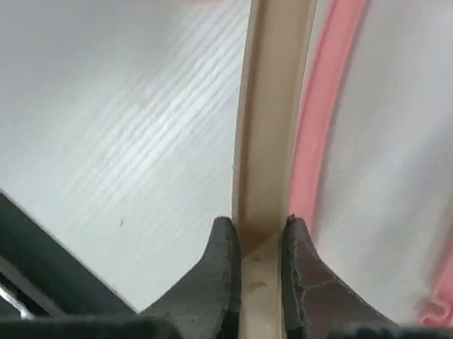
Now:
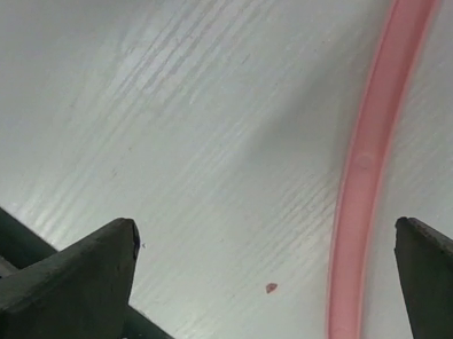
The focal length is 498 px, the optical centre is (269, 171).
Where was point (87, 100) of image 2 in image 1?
[86, 96]
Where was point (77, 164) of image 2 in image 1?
[72, 151]
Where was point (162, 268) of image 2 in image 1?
[137, 247]
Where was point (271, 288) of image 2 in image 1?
hidden
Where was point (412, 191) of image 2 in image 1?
[347, 171]
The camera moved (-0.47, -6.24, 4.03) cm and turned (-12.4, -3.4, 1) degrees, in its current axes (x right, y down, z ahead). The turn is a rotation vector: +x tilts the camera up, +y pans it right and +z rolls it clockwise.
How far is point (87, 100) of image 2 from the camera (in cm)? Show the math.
Match in image 1: (86, 96)
Lens distortion: small
With the camera's turn undone = (86, 96) rotated by (12.4, 3.4, -1) degrees = (107, -14)
Shift in y = -14 - 100 = -114 px
Pixels from centre = -14 - 171 = -185 px
Depth = (focal length * move down - pixels from centre * move ahead) / shift = (498 * (-6.24) - (-185) * 4.03) / (-114) = (-3107.52 - (-745.55)) / (-114) = -2361.97 / (-114) = 20.7 cm
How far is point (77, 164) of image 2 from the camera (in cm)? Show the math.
Match in image 1: (72, 151)
Lens distortion: small
With the camera's turn undone = (72, 151) rotated by (12.4, 3.4, -1) degrees = (99, 45)
Shift in y = 45 - 164 = -119 px
Pixels from centre = 45 - 171 = -126 px
Depth = (focal length * move down - pixels from centre * move ahead) / shift = (498 * (-6.24) - (-126) * 4.03) / (-119) = (-3107.52 - (-507.78)) / (-119) = -2599.74 / (-119) = 21.8 cm
